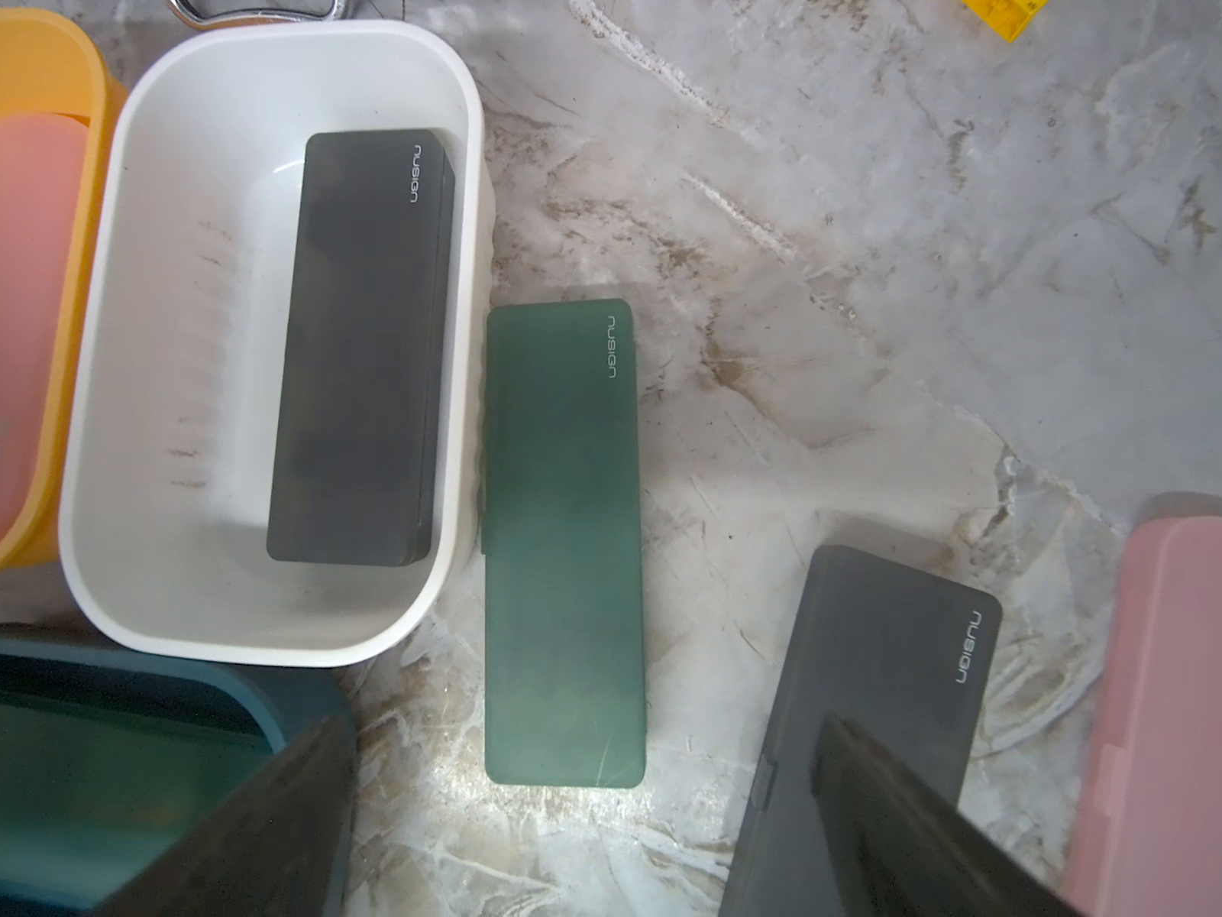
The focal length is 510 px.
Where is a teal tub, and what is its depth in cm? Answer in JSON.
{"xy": [101, 647], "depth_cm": 19.8}
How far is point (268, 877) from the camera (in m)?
0.075
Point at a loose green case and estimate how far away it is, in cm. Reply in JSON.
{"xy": [559, 548], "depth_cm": 22.5}
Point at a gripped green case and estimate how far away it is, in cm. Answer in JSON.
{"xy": [43, 777], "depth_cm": 22.9}
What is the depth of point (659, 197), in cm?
26.5
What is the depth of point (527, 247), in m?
0.269
